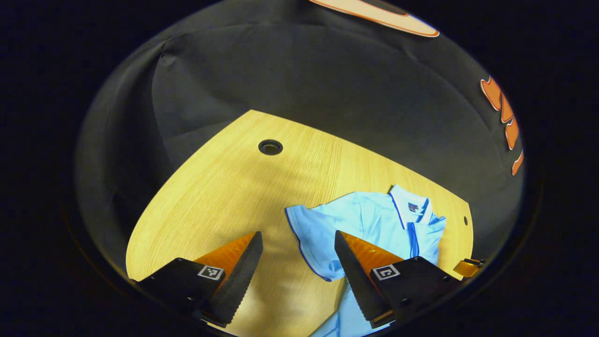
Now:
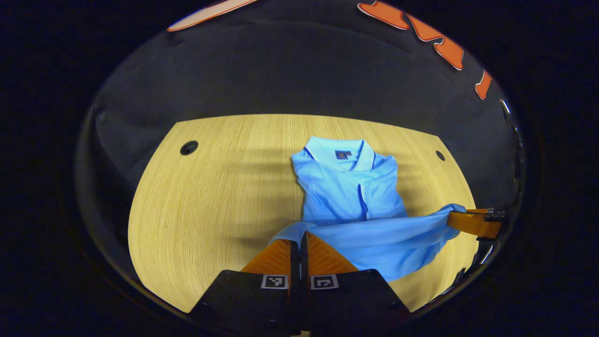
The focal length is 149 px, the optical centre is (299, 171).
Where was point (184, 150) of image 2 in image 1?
[262, 147]
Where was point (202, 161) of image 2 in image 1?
[289, 170]
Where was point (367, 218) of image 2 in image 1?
hidden
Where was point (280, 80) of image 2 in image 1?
[394, 121]
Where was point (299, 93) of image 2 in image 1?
[399, 139]
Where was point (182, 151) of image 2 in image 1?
[261, 148]
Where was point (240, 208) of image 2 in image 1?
hidden
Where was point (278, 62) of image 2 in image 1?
[403, 105]
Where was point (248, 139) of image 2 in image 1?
[340, 165]
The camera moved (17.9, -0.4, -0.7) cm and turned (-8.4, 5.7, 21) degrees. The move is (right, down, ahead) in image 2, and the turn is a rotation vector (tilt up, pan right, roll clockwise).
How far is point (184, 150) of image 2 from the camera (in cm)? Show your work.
Match in image 1: (262, 147)
Lens distortion: too large to triangulate
Depth ≈ 32.6 cm
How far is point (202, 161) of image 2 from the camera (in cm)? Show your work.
Match in image 1: (289, 170)
Lens distortion: too large to triangulate
Depth ≈ 31.4 cm
